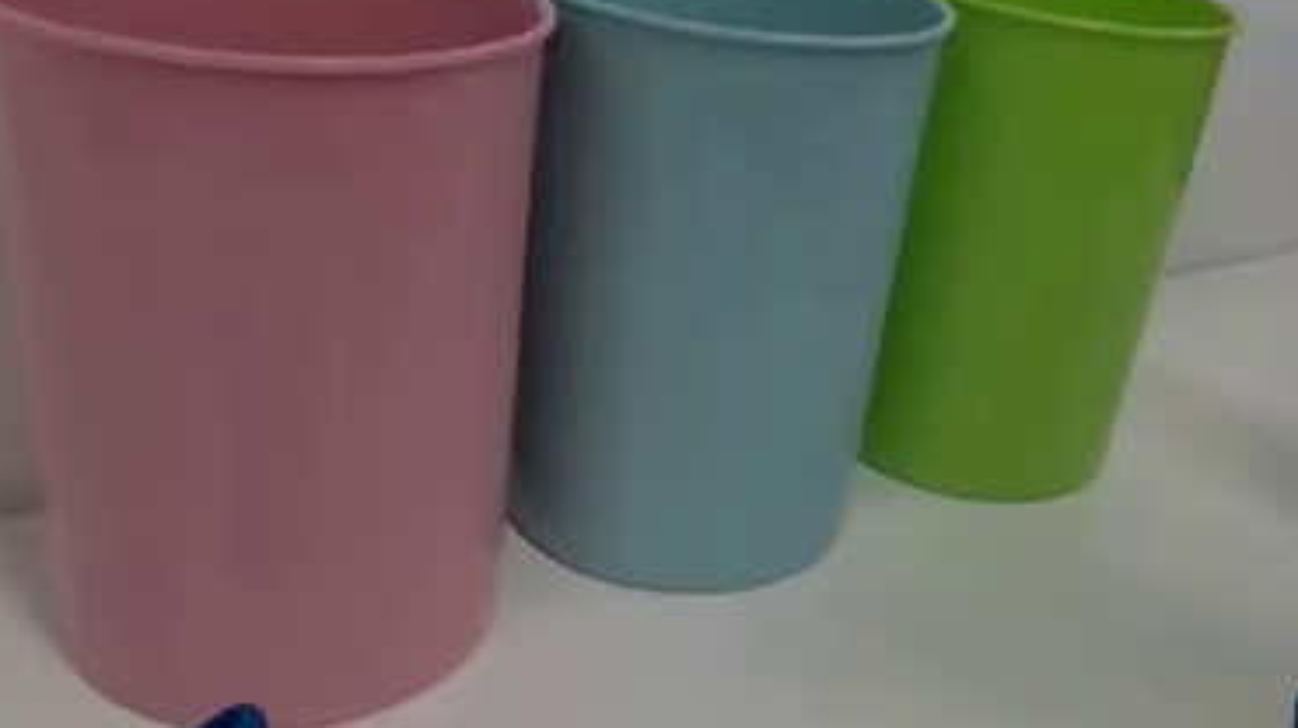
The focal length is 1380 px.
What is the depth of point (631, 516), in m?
0.53
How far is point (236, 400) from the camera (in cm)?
39.5
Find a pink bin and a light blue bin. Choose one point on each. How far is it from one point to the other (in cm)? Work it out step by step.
Pink bin: pixel (267, 274), depth ≈ 38.0 cm
Light blue bin: pixel (722, 194), depth ≈ 47.0 cm
Gap in the image plane ≈ 12.6 cm
Depth gap = 47.0 − 38.0 = 9.0 cm
Straight-line distance = √(gap in the image plane² + depth gap²) = √(12.6² + 9.0²) = 15.5 cm
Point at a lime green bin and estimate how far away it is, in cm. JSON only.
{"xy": [1061, 141], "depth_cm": 56.8}
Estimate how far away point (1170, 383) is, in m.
0.79
